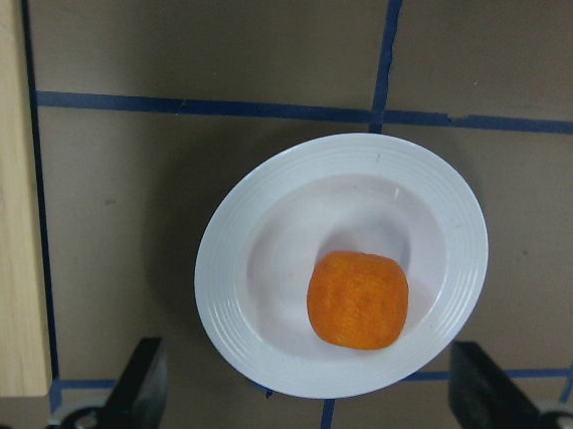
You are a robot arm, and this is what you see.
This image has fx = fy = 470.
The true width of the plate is 0.219 meters.
